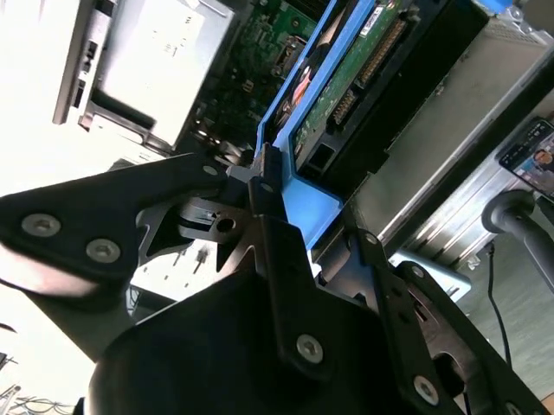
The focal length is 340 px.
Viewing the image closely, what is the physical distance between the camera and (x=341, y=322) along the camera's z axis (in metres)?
0.079

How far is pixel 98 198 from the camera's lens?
7.8 cm

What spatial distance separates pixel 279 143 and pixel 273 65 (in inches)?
11.27

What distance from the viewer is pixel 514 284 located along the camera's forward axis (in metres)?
1.796

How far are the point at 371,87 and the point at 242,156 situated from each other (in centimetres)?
27.7

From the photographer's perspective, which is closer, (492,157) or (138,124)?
(138,124)

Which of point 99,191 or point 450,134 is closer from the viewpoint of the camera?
point 99,191

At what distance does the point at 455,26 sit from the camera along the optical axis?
0.103 metres

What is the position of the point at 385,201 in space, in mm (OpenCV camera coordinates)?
(130, -4, 407)

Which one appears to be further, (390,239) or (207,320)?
(390,239)

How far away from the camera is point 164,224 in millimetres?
101

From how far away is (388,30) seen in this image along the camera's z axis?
11.0 centimetres

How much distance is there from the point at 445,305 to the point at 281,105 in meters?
0.163

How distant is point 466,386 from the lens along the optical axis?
0.300 feet

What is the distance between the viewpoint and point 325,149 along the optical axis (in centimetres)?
12.6

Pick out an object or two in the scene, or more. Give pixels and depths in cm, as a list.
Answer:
- disk (347, 86): 12.1 cm

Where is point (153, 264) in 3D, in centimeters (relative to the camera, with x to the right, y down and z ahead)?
(-21.9, 10.6, 61.1)

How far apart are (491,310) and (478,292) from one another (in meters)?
0.182
